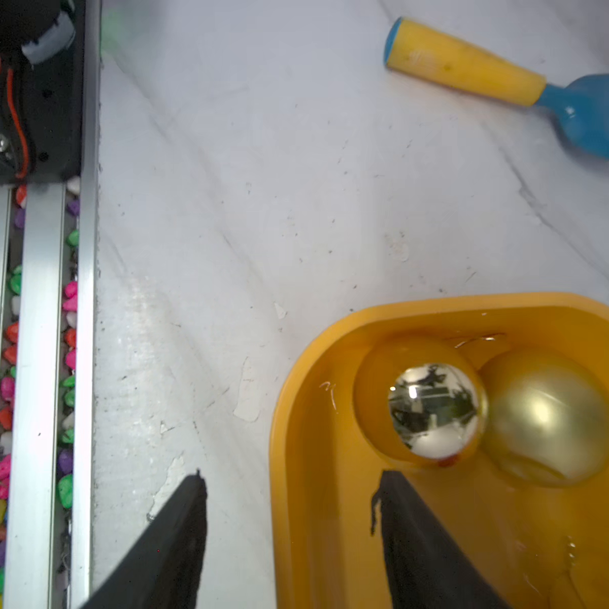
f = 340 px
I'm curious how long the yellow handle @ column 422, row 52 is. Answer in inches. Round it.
Probably 4 in.
